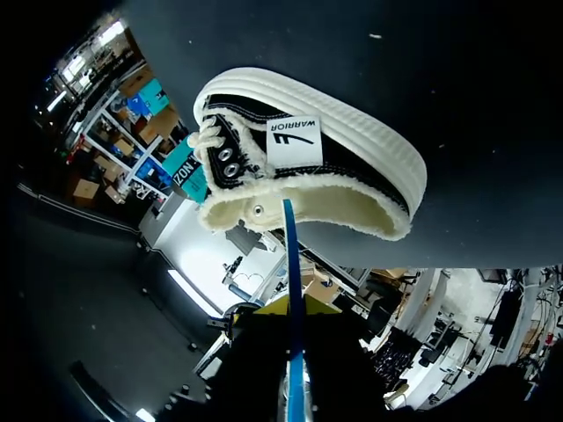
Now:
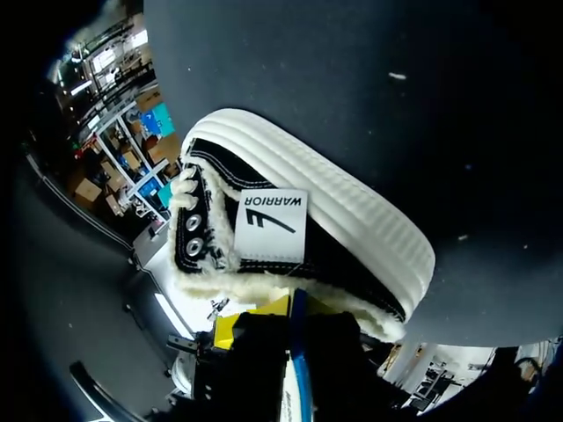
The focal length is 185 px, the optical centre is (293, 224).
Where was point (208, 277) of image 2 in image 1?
[250, 185]
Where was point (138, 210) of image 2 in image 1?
[139, 193]
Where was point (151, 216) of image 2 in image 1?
[152, 196]
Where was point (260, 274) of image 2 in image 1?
[292, 176]
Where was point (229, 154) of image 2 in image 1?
[247, 99]
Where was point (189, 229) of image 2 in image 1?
[222, 159]
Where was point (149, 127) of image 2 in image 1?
[137, 111]
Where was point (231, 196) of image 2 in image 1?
[256, 129]
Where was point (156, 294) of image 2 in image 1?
[169, 271]
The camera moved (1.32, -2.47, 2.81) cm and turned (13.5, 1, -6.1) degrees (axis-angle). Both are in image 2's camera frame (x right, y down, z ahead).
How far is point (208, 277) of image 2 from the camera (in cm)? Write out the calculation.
Match in image 1: (250, 185)
Lens distortion: too large to triangulate
Depth ≈ 7.6 cm
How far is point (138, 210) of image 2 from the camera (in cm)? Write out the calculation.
Match in image 1: (139, 193)
Lens distortion: too large to triangulate
Depth ≈ 240.8 cm
